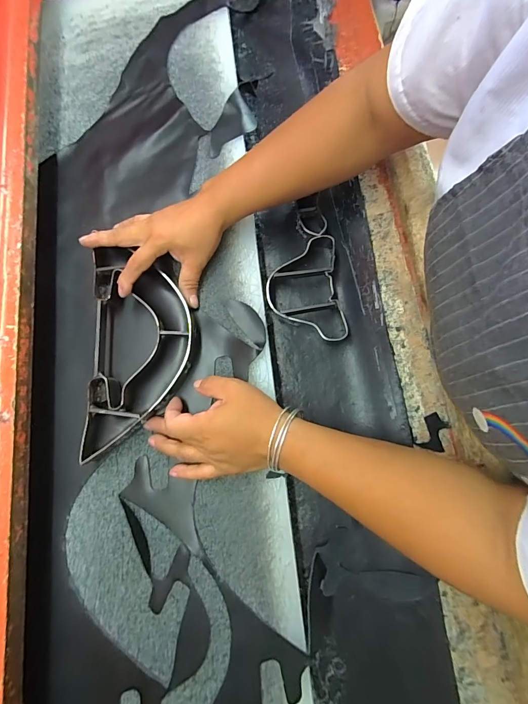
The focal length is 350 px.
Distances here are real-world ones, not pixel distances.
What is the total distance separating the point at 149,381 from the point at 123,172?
0.288 metres

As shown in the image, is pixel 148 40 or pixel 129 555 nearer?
pixel 129 555

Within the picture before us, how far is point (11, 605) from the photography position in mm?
331

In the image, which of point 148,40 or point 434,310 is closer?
point 434,310

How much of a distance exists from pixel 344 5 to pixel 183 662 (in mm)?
859

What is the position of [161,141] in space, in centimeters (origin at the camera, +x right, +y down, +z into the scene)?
(-14.2, -29.1, 45.7)

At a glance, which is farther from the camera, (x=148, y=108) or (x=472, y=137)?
(x=148, y=108)

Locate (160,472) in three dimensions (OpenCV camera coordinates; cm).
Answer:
(-11.6, 13.3, 39.8)

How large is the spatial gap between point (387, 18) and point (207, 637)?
2.120 metres

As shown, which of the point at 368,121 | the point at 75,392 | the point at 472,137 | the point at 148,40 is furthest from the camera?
the point at 148,40

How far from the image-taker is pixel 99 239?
39.2 centimetres

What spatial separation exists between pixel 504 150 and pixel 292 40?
1.507 feet

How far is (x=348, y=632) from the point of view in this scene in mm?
391

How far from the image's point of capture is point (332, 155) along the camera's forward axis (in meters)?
0.365

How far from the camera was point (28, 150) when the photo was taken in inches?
15.61

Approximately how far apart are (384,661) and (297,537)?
139 millimetres

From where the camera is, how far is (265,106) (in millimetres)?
502

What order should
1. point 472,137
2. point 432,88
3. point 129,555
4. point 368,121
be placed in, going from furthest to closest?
point 129,555, point 368,121, point 432,88, point 472,137

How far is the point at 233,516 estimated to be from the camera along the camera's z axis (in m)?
0.388

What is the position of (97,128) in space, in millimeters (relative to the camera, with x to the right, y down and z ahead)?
(-235, -317, 465)

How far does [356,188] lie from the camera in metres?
0.441

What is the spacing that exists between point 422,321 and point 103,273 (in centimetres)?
38.8

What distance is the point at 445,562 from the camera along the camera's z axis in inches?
10.95
